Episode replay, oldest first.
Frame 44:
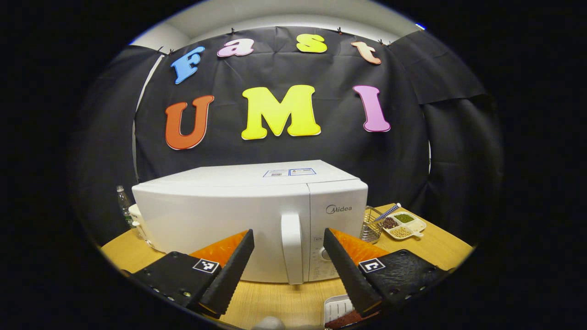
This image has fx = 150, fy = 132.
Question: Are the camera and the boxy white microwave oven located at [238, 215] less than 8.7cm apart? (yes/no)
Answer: No.

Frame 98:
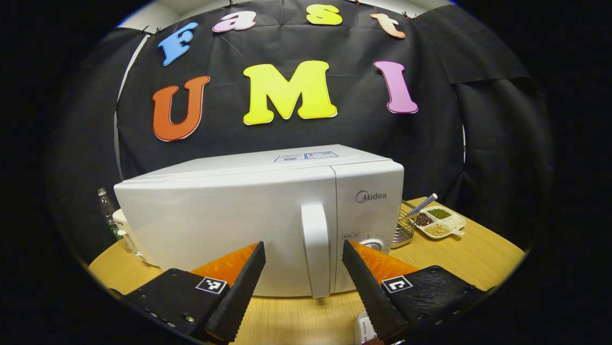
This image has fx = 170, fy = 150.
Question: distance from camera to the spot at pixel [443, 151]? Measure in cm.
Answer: 60cm.

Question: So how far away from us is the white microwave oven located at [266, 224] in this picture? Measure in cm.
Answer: 15cm.

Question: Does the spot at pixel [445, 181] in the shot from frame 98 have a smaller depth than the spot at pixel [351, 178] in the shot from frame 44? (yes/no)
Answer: No.

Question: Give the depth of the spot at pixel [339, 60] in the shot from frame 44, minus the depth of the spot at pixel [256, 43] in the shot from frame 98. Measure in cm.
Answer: 9cm.

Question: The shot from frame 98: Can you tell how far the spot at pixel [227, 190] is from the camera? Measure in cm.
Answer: 14cm.

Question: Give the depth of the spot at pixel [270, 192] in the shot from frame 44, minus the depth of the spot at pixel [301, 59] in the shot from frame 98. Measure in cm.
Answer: -39cm.

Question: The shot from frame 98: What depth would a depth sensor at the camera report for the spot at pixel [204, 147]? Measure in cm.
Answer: 57cm.

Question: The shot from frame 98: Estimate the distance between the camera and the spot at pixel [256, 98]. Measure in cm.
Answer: 56cm.

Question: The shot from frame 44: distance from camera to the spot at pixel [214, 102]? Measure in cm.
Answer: 57cm.

